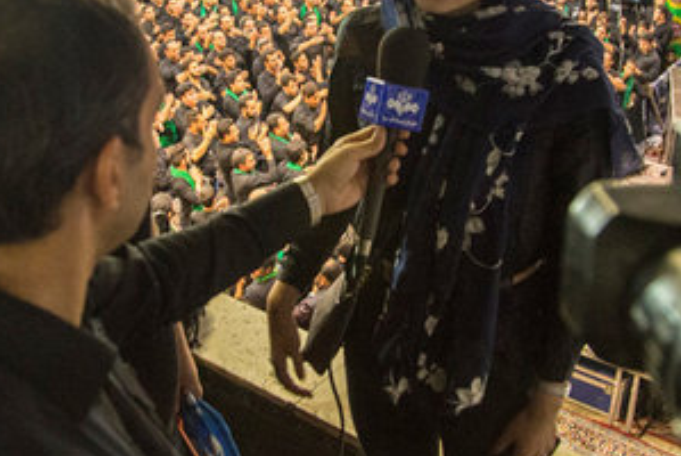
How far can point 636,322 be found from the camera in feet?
2.50

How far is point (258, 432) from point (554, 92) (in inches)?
51.0

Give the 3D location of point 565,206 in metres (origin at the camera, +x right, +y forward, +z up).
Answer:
(0.38, 1.39, 0.04)

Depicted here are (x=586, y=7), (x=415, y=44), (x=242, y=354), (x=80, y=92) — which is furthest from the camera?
(x=586, y=7)

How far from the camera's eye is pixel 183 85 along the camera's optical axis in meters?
7.26

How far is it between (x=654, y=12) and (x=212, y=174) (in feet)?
20.4

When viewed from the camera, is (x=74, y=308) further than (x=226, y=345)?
No

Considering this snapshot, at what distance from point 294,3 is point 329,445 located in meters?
8.31

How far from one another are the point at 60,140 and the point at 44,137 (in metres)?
0.02

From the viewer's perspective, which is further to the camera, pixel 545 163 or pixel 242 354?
pixel 242 354

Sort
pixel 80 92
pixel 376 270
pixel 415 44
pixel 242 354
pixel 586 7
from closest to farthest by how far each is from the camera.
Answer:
pixel 80 92
pixel 415 44
pixel 376 270
pixel 242 354
pixel 586 7

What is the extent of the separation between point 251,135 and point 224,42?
1.92 m

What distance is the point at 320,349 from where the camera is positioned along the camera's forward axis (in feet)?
4.93

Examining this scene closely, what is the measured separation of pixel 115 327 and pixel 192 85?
20.2 feet

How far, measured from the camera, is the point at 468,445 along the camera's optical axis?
1.52 m

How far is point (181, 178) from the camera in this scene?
18.5 feet

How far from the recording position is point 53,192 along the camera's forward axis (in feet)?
2.47

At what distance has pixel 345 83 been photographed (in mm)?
1498

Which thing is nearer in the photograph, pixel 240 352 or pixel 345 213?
pixel 345 213

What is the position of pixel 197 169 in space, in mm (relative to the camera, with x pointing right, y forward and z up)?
(-1086, 6167, 447)

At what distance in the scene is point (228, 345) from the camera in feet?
7.57

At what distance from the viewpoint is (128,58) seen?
2.57ft

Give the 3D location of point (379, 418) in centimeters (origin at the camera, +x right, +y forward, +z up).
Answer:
(7, 159, -36)
